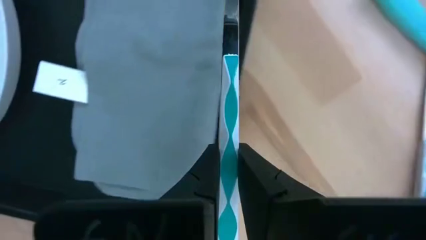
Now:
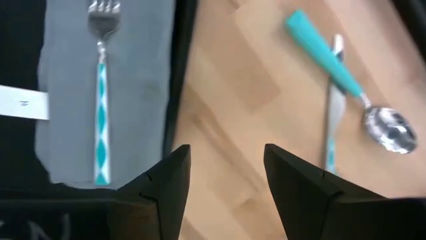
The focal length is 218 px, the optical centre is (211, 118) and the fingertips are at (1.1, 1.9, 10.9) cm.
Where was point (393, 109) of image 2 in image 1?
out of view
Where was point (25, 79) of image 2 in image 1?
[66, 49]
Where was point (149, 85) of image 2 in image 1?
[200, 65]
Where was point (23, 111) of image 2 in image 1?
[61, 91]
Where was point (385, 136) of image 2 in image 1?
out of view
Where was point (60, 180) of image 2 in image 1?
[88, 178]
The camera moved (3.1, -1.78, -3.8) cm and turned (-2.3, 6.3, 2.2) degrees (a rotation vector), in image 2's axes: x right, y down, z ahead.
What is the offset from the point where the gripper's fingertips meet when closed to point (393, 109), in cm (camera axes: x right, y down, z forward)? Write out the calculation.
In image 1: out of view, so can't triangulate
Estimated depth ≈ 23.2 cm
Right of the camera ≈ 19.6 cm
Down from the camera ≈ -1.0 cm
From the fingertips = (right, down, depth) − fingertips = (19.6, -1.0, 23.2) − (1.1, 1.9, 10.9) = (18.5, -2.9, 12.3) cm
If I closed now, would that point be between the fingertips? no
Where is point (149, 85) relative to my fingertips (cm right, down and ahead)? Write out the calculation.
In image 1: (200, 65)
Lens distortion: small
Corrected for the turn = (200, 65) rotated by (2.3, -6.3, -2.2) degrees = (173, 56)
Parallax in y = 56 − 85 = -29 px
Pixels from centre = 56 − 118 = -62 px
Depth = (focal length × move down − pixels from centre × move ahead) ÷ parallax = (218 × (-1.78) − (-62) × (-3.8)) ÷ (-29) = (-388.04 − 235.6) ÷ (-29) = -623.64 ÷ (-29) = 21.5 cm
Right of the camera = (x − centre x) × depth ÷ focal length = (149 − 211) × 21.5 ÷ 218 = -6.1 cm
Down from the camera = (y − centre y) × depth ÷ focal length = (85 − 118) × 21.5 ÷ 218 = -3.3 cm
From the fingertips = (right, down, depth) − fingertips = (-6.1, -3.3, 21.5) − (1.1, 1.9, 10.9) = (-7.2, -5.2, 10.6) cm
If I closed now, would that point be between the fingertips? no
